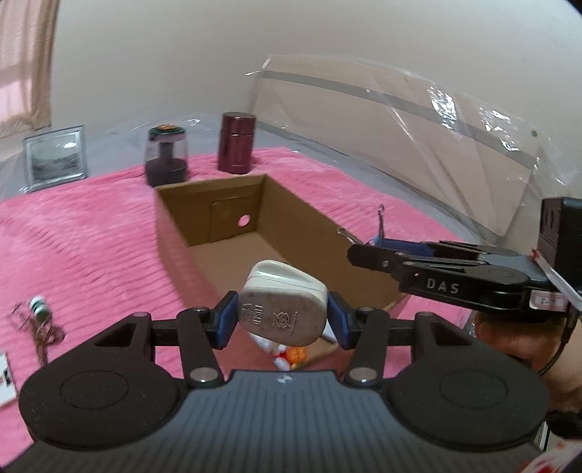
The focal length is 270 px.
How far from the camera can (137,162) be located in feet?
2.718

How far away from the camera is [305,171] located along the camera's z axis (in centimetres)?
94.0

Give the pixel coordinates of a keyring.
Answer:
[38,320]

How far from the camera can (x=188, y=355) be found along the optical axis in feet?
0.221

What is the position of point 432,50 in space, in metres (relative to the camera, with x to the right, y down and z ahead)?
(0.652, -0.799, 0.872)

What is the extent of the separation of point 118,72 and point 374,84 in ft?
4.095

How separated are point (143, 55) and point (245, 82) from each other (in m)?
0.687

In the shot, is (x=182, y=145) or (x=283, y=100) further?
(x=283, y=100)

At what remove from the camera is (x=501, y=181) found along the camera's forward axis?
76.5cm

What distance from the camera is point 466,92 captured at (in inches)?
32.46

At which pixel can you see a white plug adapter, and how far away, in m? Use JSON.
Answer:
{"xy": [282, 306], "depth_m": 0.133}

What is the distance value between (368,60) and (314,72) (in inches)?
12.30

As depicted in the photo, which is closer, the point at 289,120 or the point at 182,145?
the point at 182,145

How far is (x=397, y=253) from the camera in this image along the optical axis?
0.595 feet

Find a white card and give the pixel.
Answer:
(6, 378)

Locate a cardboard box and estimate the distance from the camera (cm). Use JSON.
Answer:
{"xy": [298, 214], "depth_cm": 45.5}

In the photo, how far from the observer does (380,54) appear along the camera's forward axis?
3.456 feet

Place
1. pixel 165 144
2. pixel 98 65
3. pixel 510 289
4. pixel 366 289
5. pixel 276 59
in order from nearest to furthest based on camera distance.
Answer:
1. pixel 510 289
2. pixel 366 289
3. pixel 165 144
4. pixel 98 65
5. pixel 276 59

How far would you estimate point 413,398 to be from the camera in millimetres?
48

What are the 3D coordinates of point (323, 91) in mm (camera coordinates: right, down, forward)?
(204, -727, 1277)

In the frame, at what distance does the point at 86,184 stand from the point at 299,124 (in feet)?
3.694
